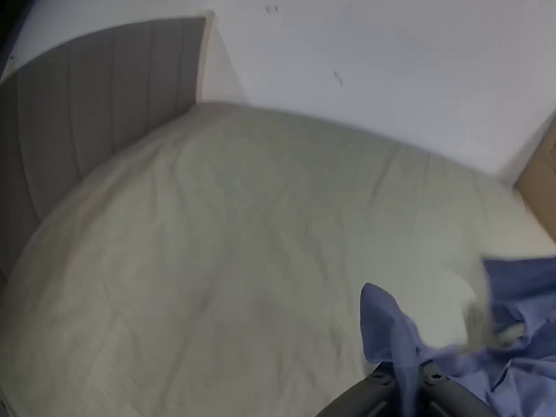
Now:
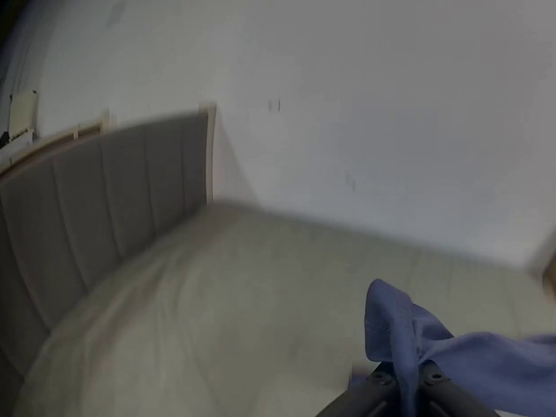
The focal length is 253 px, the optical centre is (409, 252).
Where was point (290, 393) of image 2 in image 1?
[285, 219]
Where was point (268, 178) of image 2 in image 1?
[260, 77]
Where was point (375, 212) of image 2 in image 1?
[359, 109]
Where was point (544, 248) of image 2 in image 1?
[515, 160]
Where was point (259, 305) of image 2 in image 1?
[255, 162]
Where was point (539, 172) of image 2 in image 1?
[514, 88]
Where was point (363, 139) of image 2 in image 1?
[355, 41]
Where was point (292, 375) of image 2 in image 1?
[287, 207]
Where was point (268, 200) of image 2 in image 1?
[257, 98]
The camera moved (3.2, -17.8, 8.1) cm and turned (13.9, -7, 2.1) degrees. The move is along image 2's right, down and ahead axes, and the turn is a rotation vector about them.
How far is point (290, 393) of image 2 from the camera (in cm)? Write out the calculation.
Same point in image 1: (285, 219)
Lens distortion: too large to triangulate
Depth by eye ≈ 34.1 cm
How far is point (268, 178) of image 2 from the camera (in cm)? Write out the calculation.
Same point in image 1: (260, 77)
Lens distortion: too large to triangulate
Depth by eye ≈ 82.8 cm
